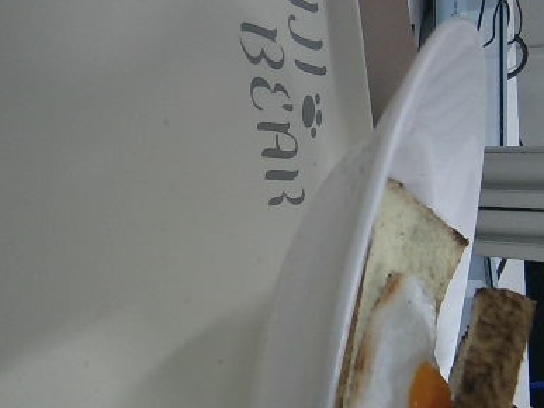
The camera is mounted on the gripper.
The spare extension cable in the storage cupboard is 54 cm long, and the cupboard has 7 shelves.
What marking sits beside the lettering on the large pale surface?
A dark grey paw print is printed beside the letters.
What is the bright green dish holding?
The dish is white, and it holds food.
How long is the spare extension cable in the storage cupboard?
54 cm
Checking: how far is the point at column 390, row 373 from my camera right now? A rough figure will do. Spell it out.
Fifteen centimetres.
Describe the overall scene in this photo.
A white dish holding pieces of toasted bread and what looks like a fried egg is tilted at the right, next to a large pale surface with dark lettering. Grey metal structure and some dark cables are visible in the background on the right.
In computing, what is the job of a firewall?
A firewall monitors network traffic and blocks connections that its rules do not allow.
